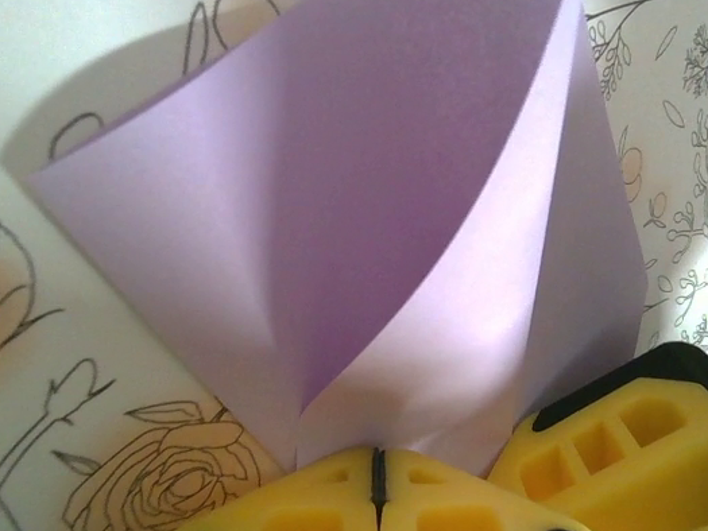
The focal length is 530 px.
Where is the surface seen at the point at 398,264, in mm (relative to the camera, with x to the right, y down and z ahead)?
(7, 0, 83)

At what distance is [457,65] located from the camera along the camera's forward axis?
3.11 inches

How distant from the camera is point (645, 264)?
13.4 centimetres

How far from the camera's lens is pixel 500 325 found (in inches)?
3.88

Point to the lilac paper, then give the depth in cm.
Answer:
[336,228], 7.7 cm

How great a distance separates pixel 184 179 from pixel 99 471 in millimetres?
38

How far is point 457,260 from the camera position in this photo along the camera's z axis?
3.45 inches

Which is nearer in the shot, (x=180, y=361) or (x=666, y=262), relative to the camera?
(x=180, y=361)

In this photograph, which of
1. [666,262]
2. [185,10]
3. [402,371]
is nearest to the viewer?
[185,10]

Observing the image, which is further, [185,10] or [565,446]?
[565,446]

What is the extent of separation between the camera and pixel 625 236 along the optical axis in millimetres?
125

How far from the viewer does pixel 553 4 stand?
0.081m

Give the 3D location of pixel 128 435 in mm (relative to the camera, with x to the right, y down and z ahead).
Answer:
(-29, 22, 68)

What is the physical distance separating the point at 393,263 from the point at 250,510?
0.041 meters

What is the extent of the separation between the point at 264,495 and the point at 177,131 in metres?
0.050

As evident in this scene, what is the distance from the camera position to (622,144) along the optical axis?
121mm

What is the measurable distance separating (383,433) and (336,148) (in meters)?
0.050

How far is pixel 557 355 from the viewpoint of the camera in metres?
0.120
